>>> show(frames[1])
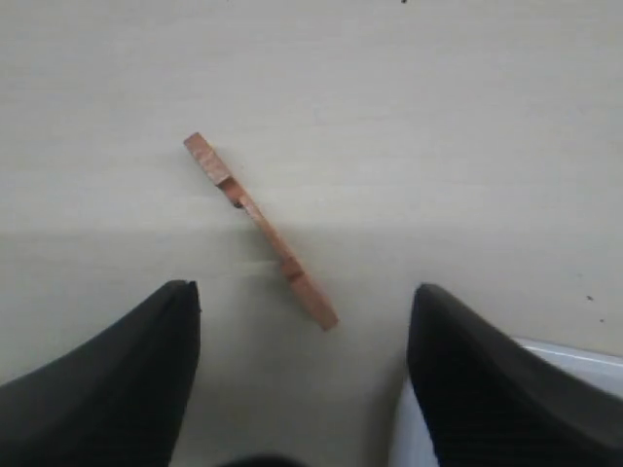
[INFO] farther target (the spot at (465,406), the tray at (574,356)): The tray at (574,356).
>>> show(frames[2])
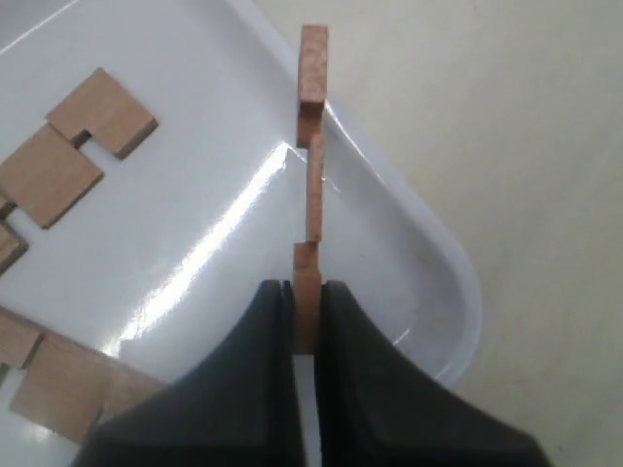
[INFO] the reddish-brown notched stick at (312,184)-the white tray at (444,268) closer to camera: The reddish-brown notched stick.
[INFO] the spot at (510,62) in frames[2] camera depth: 16.8 centimeters.
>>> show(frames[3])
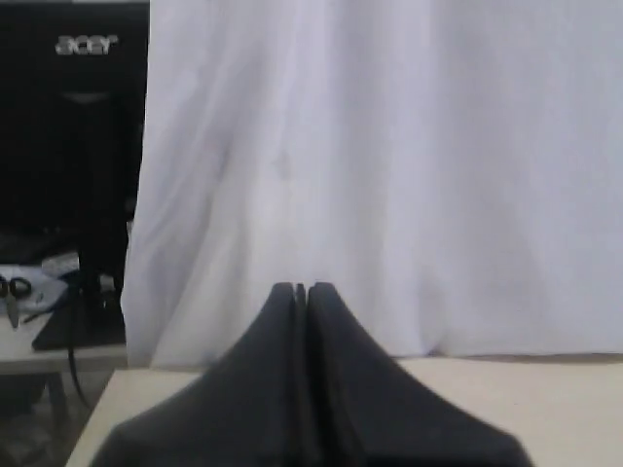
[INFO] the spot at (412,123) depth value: 65.5 centimeters.
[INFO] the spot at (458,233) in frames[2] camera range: 15.8 centimeters.
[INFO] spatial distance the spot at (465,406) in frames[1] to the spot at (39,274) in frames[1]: 14.8 centimeters.
